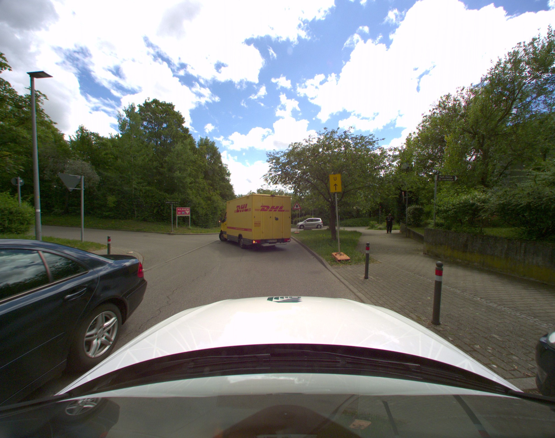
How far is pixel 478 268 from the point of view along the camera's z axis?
5.64m

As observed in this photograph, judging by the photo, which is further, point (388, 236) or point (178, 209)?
point (178, 209)

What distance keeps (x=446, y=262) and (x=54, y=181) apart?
2844 cm

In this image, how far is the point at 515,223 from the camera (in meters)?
5.18

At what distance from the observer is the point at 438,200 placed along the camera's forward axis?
726 cm

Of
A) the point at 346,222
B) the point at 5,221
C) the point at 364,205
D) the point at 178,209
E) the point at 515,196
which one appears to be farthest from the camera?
the point at 346,222

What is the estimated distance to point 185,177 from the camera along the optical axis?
2178 centimetres

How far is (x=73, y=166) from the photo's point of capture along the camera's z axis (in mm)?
16399

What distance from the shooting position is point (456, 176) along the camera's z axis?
916cm

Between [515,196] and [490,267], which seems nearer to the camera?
[515,196]

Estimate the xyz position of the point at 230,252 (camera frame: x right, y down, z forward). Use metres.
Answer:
(-2.32, 1.59, 9.54)

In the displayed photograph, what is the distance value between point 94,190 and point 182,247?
14.1 meters

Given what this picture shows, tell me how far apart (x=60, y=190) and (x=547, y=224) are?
99.6 feet

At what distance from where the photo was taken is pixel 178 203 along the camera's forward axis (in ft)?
60.7

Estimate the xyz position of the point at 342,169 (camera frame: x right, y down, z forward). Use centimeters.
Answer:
(276, -214, 944)

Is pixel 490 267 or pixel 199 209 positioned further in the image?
pixel 199 209

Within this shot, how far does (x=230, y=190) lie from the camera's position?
3504cm

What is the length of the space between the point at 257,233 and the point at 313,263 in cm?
329

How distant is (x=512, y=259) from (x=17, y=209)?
60.6 ft

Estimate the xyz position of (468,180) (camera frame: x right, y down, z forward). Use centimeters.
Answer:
(803, -157, 890)

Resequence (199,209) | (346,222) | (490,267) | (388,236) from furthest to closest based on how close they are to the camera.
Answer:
(346,222)
(199,209)
(388,236)
(490,267)

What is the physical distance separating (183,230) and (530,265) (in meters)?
21.1

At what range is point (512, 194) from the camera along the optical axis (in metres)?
4.87
